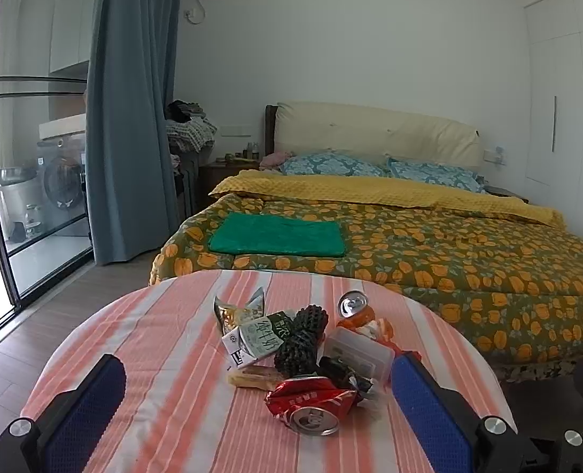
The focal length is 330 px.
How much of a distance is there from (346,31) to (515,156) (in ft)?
5.967

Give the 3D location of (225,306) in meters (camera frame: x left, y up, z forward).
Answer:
(0.097, -0.103, 0.470)

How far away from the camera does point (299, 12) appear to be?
225.9 cm

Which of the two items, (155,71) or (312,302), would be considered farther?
(155,71)

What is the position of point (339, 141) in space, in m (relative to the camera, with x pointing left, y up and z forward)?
(-0.369, 0.717, 2.391)

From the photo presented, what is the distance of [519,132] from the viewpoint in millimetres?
2334

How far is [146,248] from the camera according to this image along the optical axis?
1942 mm

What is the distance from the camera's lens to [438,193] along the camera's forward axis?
1424 mm

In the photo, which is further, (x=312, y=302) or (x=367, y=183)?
(x=367, y=183)

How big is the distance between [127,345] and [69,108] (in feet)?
8.818

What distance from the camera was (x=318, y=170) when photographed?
6.961ft

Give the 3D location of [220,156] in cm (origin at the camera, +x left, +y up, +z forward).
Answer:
(58.9, 69.0, 270.1)

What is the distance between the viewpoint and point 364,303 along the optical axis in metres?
0.505

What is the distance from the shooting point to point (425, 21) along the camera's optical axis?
2154mm

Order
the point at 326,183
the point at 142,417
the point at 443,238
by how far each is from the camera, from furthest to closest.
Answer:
the point at 326,183 > the point at 443,238 > the point at 142,417

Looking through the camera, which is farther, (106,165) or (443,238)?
(106,165)

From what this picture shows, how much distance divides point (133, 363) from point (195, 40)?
9.252ft

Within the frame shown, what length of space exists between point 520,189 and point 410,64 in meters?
1.491

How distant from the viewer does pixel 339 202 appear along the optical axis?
1321 mm

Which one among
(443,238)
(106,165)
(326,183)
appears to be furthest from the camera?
(106,165)

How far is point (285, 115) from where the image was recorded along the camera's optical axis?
244.6cm

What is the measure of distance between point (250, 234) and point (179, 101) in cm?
206.0

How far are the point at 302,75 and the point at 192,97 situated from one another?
95.8 cm
